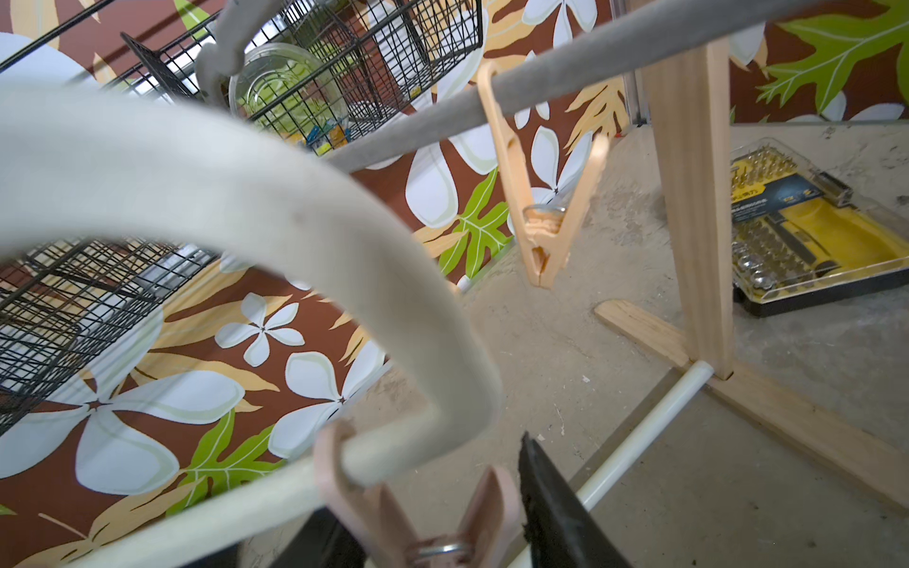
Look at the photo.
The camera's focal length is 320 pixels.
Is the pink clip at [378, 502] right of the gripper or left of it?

Left.

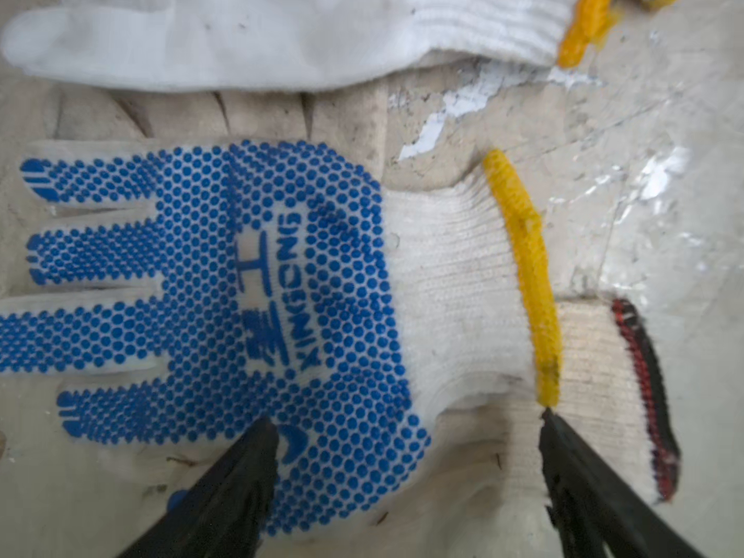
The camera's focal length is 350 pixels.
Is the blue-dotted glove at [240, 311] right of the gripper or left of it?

Left.

